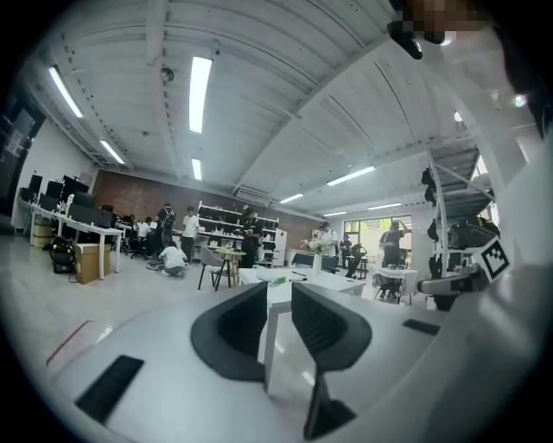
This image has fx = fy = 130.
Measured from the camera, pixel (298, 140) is 225 centimetres away.
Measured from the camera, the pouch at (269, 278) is 74 centimetres away.
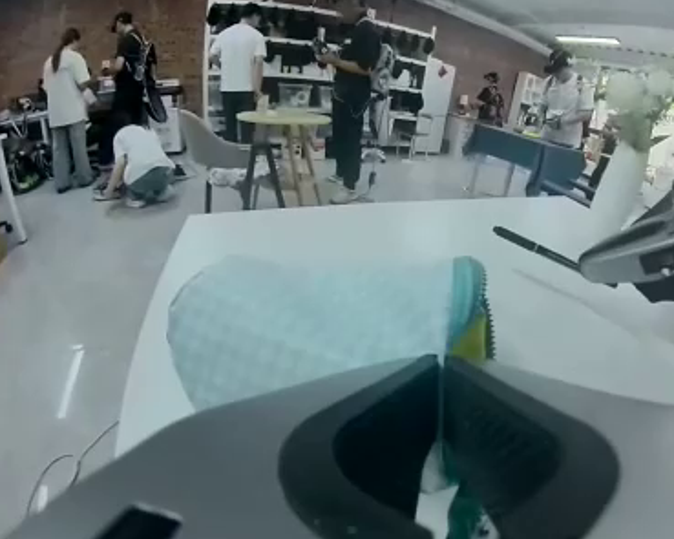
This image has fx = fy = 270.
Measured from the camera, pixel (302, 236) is 35 centimetres away.
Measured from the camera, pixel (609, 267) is 16 centimetres away.
